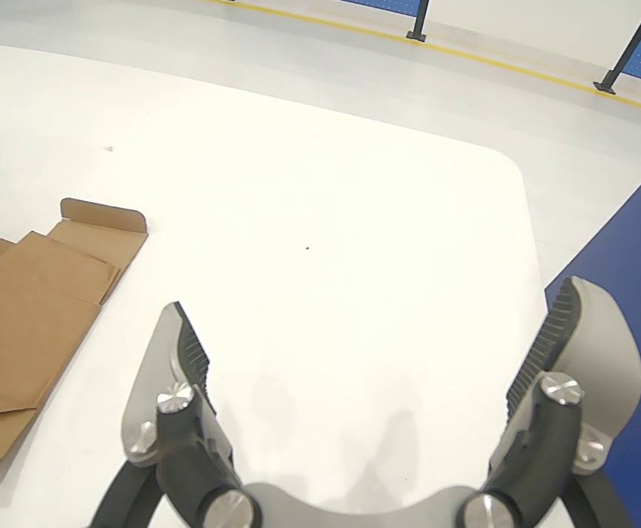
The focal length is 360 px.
the spot at x=57, y=153 camera range = 383 millimetres
the spot at x=24, y=344 camera distance = 249 millimetres
the spot at x=113, y=375 range from camera = 241 millimetres
the spot at x=57, y=153 to the spot at x=319, y=14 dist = 3286 millimetres
the spot at x=319, y=14 compared to the spot at x=550, y=225, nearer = the spot at x=550, y=225
sensor-to-spot at x=346, y=490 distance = 206 millimetres
the spot at x=397, y=76 camera depth = 2410 millimetres
